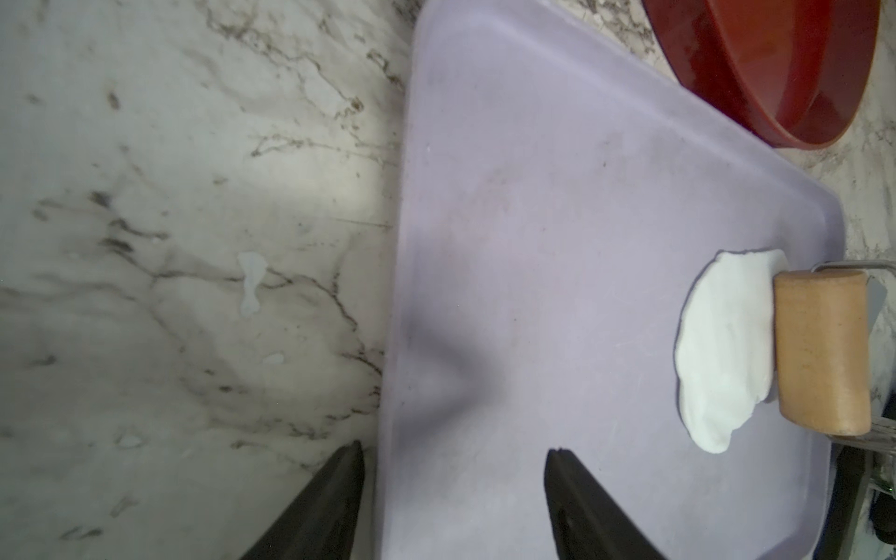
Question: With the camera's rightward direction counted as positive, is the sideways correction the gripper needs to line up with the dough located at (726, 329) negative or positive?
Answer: Positive.

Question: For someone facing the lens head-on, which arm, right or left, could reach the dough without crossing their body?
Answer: Left.

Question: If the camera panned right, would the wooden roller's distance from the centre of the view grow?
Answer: No.

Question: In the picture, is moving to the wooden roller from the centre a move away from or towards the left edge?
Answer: Away from.

